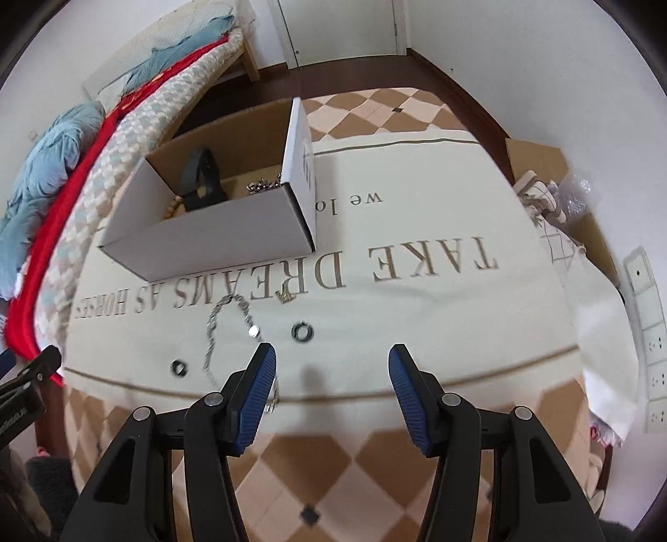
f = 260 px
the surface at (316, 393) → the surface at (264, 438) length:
48 mm.
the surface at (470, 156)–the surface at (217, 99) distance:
2070 mm.
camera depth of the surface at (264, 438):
141 mm.
